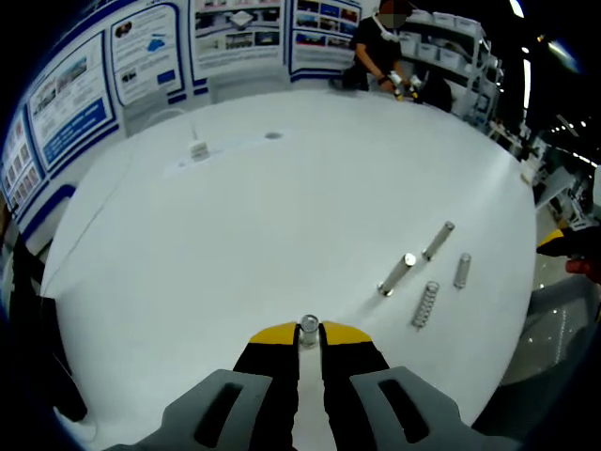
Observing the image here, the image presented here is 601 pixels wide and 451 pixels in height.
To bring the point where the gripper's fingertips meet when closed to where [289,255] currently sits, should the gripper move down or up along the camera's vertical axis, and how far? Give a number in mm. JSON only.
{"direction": "up", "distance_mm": 32}

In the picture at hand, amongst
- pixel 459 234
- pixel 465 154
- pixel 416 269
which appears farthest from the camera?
pixel 465 154

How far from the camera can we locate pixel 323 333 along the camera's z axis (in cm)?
8.9

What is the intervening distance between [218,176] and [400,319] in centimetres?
33.1

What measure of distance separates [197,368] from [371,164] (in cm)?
39.3

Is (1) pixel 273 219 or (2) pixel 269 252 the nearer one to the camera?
(2) pixel 269 252

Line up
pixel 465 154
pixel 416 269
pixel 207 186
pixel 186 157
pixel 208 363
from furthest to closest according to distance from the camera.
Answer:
pixel 465 154
pixel 186 157
pixel 207 186
pixel 416 269
pixel 208 363

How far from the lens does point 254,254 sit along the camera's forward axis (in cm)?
21.0

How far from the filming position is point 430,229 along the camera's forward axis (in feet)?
0.787

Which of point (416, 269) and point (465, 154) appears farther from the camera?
point (465, 154)

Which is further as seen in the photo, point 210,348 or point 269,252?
point 269,252

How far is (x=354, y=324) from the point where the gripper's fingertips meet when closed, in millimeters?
68

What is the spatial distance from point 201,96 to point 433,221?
82.06 inches

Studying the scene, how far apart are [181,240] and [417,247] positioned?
0.296 metres

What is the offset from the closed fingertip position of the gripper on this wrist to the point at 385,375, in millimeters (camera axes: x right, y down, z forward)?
(25, -8, -64)

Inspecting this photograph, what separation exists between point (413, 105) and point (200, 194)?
1.303 meters

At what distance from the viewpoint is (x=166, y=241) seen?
0.215 meters

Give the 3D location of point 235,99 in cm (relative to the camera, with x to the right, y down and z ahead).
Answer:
(-33.1, -63.3, 77.0)

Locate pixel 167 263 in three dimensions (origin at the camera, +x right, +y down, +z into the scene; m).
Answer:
(-0.161, 0.039, 0.194)

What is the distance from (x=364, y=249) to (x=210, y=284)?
171 mm

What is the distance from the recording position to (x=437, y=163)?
38.5 centimetres

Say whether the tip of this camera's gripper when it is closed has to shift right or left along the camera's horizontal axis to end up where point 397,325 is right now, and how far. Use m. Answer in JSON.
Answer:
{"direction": "right", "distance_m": 0.085}

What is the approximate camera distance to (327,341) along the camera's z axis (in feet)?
0.264

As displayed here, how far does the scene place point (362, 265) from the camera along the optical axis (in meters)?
0.204

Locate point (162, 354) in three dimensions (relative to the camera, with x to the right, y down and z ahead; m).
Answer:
(-0.135, 0.119, 0.127)

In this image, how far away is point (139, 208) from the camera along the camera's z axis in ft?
0.841

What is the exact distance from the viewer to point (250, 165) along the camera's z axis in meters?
0.326
